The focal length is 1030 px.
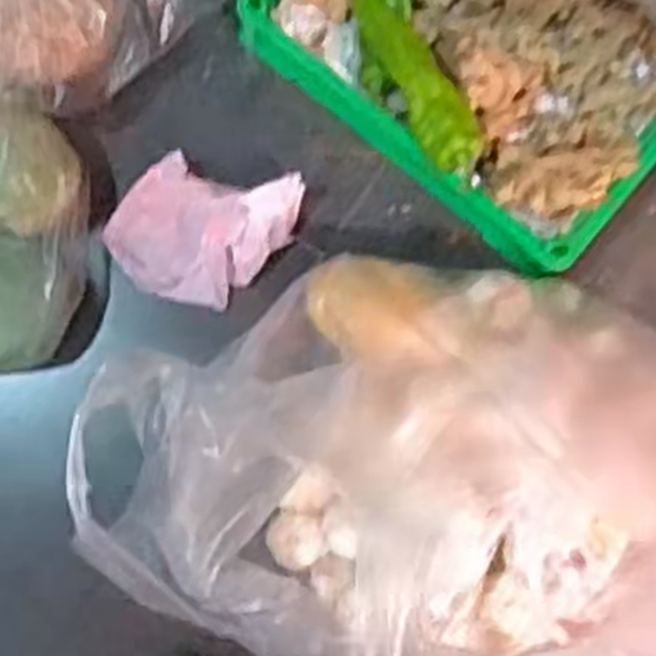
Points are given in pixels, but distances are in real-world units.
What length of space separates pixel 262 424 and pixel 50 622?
425 mm

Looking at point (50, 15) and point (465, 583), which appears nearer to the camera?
point (50, 15)

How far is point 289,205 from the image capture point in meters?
1.011

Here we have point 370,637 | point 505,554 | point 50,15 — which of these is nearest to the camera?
point 370,637

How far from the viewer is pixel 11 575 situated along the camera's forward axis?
1071 mm

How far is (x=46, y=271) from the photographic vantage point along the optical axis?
0.963m

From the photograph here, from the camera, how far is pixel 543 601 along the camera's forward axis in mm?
987

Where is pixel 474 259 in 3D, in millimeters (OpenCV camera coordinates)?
(155, -74, 1115)

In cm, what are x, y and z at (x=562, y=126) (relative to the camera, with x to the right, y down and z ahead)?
(22.9, -19.8, 102.9)

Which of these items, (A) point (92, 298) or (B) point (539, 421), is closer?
(B) point (539, 421)

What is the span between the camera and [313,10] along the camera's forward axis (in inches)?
40.40

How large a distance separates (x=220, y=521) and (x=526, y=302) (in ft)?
1.125

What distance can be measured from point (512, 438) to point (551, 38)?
40.2cm

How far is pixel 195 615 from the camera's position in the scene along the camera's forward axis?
853 mm

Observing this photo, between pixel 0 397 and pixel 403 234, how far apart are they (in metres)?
0.460

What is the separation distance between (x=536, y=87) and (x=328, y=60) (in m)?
0.206

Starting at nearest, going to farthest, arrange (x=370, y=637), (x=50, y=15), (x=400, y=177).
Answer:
(x=370, y=637) < (x=50, y=15) < (x=400, y=177)

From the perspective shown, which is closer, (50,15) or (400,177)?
(50,15)

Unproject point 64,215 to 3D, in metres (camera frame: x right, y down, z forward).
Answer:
(-0.252, -0.108, 0.967)

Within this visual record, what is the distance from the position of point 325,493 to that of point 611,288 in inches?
14.12

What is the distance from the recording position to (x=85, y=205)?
3.336 feet

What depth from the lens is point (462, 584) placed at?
98.0cm

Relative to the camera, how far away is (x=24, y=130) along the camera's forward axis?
0.942m
